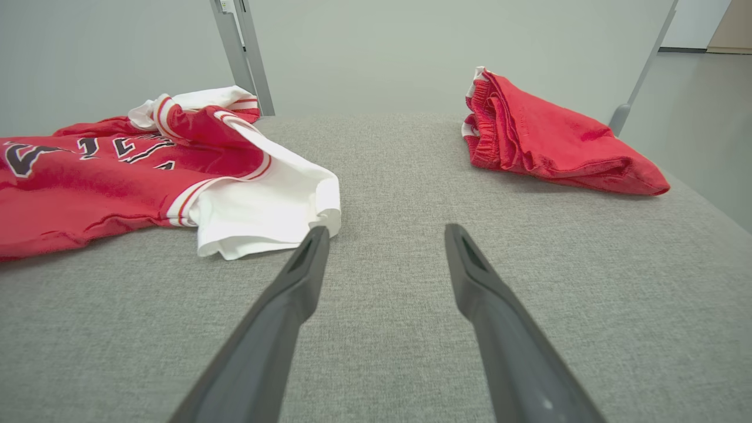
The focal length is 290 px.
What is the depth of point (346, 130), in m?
0.355
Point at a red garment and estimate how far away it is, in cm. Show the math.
Pixel: (533, 138)
Edges: (472, 113), (647, 195)
Size in the image = sqrt((647 - 472)^2 + (195 - 113)^2) = 193 px
True size: about 16.6 cm
Distance = focal length * true size / size in the image = 290 * 16.6 / 193 = 24.9 cm
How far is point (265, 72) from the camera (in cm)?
67.5
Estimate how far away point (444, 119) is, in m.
0.379
